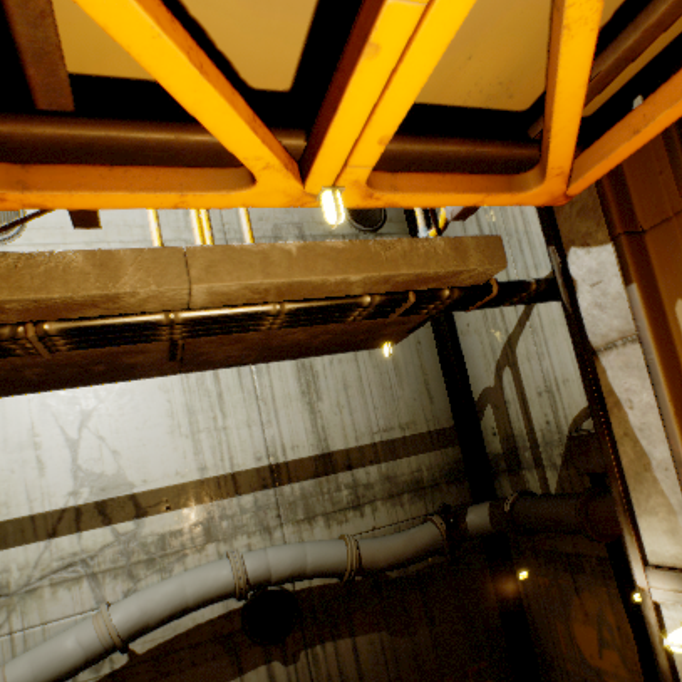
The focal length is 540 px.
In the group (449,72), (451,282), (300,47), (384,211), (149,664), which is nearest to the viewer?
(300,47)

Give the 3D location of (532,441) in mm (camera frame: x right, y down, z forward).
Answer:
(2938, 1551, 7833)

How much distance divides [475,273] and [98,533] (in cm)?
651

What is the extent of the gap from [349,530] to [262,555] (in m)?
1.95

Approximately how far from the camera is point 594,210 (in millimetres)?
3204

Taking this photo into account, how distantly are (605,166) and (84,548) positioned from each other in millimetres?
7712

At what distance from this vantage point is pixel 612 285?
3.11 meters

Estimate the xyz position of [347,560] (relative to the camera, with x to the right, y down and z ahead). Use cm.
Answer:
(11, 301, 709)

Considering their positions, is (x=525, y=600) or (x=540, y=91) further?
(x=525, y=600)

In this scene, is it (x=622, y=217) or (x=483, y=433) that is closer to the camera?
(x=622, y=217)

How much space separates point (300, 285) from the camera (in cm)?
313

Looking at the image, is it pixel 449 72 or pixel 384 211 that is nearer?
pixel 449 72

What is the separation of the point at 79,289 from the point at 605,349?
9.57 feet

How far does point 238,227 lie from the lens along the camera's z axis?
9381 mm

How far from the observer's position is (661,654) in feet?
9.45

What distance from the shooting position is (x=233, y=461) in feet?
27.0

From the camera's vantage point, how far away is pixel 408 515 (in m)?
8.79

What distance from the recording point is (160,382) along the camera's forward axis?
8281mm

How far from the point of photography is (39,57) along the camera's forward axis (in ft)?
4.92

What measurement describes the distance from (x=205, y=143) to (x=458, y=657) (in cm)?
910

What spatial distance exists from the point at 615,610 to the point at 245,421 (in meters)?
5.96

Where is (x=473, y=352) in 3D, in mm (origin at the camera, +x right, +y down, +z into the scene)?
(2319, 227, 9114)

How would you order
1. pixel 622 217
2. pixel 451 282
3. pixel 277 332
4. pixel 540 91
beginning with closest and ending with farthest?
pixel 540 91 → pixel 622 217 → pixel 451 282 → pixel 277 332
